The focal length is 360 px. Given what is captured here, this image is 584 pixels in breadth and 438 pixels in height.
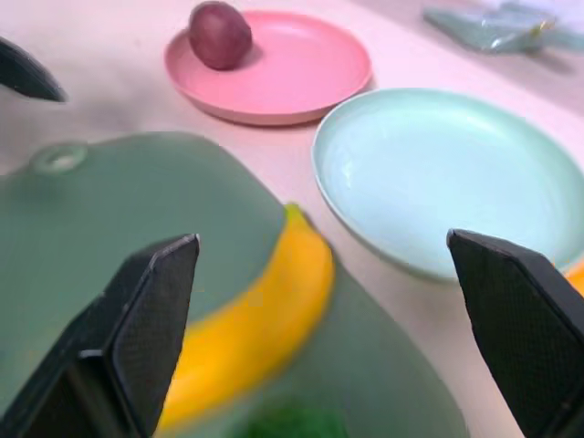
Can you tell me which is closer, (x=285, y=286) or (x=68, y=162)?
(x=285, y=286)

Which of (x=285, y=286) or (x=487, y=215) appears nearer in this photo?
(x=285, y=286)

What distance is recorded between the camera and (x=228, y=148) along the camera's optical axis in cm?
29.7

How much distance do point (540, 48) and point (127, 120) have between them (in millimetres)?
493

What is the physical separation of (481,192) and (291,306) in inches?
7.09

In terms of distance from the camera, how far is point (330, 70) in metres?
0.378

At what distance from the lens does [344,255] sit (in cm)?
22.7

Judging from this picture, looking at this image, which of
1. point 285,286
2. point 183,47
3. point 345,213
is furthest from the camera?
point 183,47

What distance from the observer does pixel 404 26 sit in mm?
483

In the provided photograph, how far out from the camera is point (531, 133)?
28.7 centimetres

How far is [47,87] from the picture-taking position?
205mm

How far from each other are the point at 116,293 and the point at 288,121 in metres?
0.253

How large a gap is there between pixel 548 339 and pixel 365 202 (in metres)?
0.193

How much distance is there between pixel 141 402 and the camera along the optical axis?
2.51 inches

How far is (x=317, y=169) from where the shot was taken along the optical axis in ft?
0.831

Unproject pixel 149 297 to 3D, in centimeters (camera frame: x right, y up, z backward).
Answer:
(-2.6, -1.5, -6.7)

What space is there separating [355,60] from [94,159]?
269mm

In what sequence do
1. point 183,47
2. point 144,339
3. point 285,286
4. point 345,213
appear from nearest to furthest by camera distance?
point 144,339
point 285,286
point 345,213
point 183,47

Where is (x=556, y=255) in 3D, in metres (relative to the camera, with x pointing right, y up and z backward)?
(0.163, -0.023, -0.216)

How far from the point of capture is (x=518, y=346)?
0.070 metres

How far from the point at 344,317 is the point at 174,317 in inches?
5.37

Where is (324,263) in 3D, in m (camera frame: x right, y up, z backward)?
(0.019, -0.023, -0.190)

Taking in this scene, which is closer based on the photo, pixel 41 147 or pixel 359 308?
pixel 359 308
